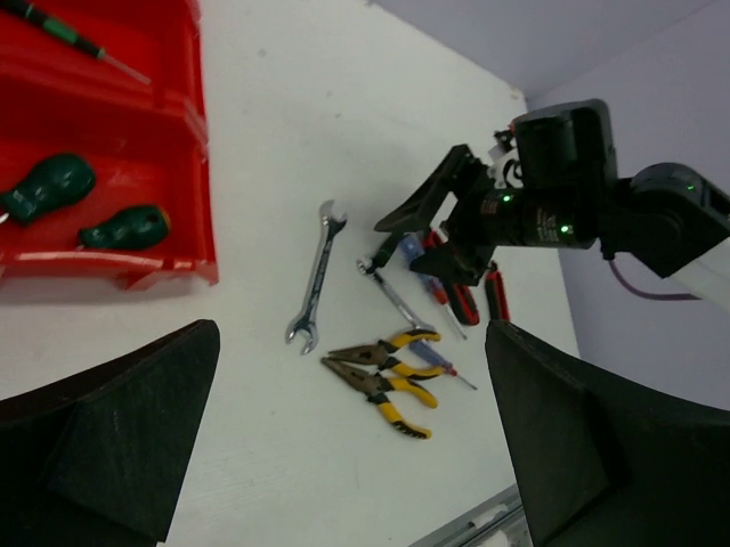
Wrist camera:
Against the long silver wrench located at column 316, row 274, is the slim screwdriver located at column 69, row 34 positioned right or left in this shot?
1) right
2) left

2

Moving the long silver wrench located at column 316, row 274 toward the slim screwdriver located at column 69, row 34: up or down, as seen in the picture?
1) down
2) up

2

